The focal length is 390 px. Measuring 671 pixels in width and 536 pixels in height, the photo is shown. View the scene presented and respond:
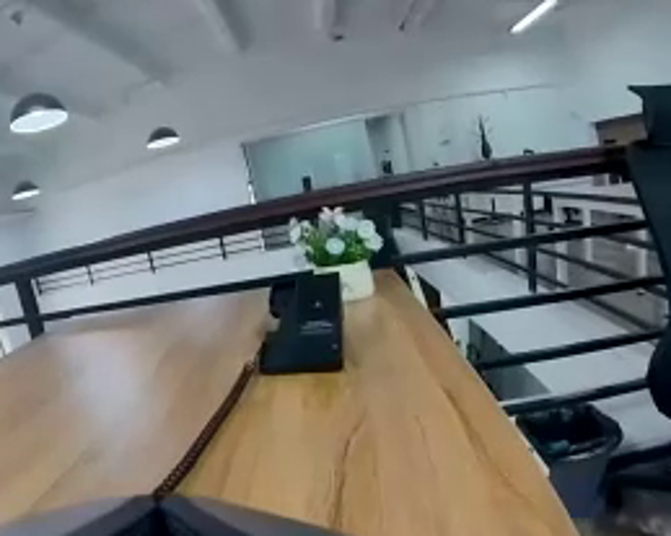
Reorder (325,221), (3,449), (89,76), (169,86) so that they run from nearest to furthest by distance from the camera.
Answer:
(3,449), (325,221), (89,76), (169,86)

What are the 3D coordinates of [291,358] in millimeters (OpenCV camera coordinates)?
(-56, 123, 535)

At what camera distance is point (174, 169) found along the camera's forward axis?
5.906 meters

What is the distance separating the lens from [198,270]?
19.837 feet

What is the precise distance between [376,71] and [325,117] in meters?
0.977

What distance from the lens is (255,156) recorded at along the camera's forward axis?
6.156m

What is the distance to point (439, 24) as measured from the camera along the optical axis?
537.9 cm

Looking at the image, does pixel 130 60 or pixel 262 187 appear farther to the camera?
pixel 262 187

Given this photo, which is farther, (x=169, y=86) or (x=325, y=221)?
(x=169, y=86)

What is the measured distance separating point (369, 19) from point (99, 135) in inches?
166.67

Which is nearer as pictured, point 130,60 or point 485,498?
point 485,498

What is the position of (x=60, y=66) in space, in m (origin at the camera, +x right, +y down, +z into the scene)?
(-2.978, -2.555, 3.621)

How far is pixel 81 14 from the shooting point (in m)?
3.098

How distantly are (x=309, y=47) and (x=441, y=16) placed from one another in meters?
1.843

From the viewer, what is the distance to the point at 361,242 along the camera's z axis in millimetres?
816

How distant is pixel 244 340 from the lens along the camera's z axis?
27.33 inches

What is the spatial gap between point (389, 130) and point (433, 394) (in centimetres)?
615.3

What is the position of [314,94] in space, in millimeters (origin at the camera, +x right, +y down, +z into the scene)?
(-181, -2467, 5622)

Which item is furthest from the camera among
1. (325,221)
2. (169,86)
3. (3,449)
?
(169,86)

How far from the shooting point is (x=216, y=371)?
0.571m

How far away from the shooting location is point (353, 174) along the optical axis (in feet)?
20.533

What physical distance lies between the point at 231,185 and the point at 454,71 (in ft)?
12.081

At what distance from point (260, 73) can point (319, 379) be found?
18.737ft
